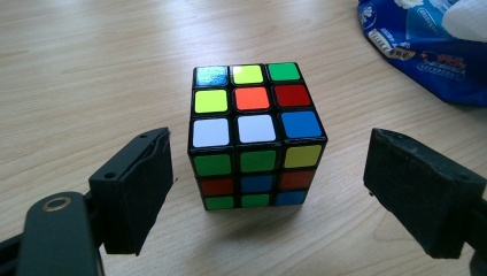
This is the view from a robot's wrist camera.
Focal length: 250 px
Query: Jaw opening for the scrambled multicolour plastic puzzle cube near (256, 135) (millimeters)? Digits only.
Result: 50
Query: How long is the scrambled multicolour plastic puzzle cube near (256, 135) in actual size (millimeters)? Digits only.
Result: 75
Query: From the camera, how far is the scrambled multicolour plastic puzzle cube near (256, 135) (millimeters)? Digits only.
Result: 92
